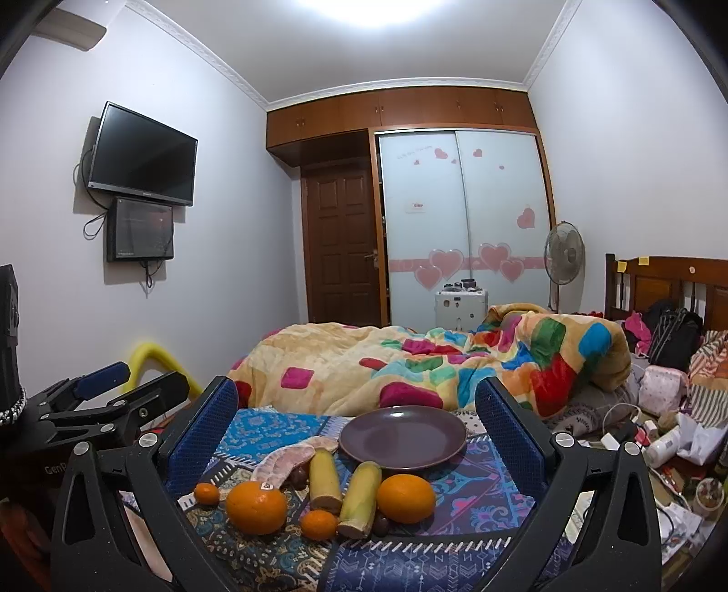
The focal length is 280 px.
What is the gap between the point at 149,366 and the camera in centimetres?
110.3

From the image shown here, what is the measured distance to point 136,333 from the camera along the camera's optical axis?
1058mm

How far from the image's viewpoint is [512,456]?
0.075m

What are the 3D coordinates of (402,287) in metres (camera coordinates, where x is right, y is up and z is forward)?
(0.382, 0.119, 2.290)

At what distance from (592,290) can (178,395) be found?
84.56 inches

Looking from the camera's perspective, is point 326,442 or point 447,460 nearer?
point 447,460

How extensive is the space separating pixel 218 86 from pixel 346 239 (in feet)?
6.540

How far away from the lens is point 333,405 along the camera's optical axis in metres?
0.680

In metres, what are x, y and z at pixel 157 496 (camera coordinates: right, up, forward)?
(-0.048, -0.047, 0.043)

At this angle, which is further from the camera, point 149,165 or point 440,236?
point 440,236

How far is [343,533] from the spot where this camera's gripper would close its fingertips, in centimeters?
20.9

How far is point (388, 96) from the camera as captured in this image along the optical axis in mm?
2032

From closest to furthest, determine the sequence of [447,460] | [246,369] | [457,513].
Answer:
[457,513]
[447,460]
[246,369]

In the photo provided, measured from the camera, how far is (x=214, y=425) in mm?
89

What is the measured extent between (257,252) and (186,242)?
86.2 centimetres

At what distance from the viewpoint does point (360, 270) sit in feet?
9.634

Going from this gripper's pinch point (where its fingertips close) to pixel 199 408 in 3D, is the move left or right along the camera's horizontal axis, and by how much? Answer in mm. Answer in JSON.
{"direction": "left", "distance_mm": 58}

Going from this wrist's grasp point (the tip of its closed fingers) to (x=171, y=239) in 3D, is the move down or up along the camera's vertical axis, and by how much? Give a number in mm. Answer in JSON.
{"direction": "up", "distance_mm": 366}

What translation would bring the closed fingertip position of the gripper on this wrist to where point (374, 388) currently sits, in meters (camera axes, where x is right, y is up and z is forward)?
(0.045, -0.174, 0.538)

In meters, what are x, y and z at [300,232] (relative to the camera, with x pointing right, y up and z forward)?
(-0.616, 0.779, 3.033)

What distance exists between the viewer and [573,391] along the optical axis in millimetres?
522

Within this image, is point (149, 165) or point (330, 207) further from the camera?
point (330, 207)

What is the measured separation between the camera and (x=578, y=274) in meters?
1.558

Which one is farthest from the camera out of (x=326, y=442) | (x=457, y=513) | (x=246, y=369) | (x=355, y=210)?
(x=355, y=210)

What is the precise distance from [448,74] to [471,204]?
1266 millimetres

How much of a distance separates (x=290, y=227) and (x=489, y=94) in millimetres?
2479

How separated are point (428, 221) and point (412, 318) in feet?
2.661
